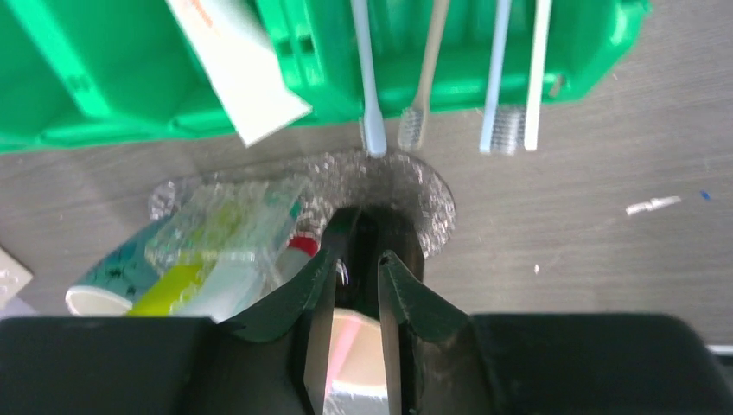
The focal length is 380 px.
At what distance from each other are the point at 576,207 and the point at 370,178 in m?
0.14

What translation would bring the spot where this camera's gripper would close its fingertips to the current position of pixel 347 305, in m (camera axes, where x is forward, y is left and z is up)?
(0.050, 0.005, -0.032)

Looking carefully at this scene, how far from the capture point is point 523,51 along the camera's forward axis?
0.18 m

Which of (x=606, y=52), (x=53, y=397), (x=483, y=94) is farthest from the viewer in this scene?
(x=483, y=94)

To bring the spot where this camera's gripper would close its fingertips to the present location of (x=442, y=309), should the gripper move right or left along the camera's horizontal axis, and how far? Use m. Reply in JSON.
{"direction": "right", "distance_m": 0.022}

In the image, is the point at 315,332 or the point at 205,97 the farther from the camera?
the point at 205,97

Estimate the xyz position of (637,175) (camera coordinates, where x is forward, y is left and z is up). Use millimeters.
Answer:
(231, -172, 23)

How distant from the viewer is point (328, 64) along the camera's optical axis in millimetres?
155

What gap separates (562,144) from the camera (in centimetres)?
23.0

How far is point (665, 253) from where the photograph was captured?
262 mm

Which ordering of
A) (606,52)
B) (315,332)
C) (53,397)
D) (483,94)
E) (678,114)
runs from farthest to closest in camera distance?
(678,114)
(483,94)
(606,52)
(315,332)
(53,397)

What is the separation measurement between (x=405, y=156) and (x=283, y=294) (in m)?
0.18

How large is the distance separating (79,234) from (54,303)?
229 mm

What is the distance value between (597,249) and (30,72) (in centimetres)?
42.2

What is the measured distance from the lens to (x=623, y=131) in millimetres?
217

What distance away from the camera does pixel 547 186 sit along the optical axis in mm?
250

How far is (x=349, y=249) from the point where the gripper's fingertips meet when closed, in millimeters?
54

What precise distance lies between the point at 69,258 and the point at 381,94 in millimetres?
478

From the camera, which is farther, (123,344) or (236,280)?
(236,280)

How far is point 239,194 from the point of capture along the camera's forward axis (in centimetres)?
29.4

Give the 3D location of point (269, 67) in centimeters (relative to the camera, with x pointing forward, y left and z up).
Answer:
(18.6, 4.6, 7.3)

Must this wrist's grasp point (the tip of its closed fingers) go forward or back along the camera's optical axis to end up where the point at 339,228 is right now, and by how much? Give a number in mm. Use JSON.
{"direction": "forward", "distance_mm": 57}

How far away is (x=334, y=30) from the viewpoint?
160 millimetres

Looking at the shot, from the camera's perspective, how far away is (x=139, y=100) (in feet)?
0.67

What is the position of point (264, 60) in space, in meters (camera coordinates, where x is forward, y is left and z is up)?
(0.185, 0.048, 0.075)

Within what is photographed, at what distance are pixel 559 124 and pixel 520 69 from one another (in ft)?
0.23

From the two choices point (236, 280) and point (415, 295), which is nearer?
point (415, 295)
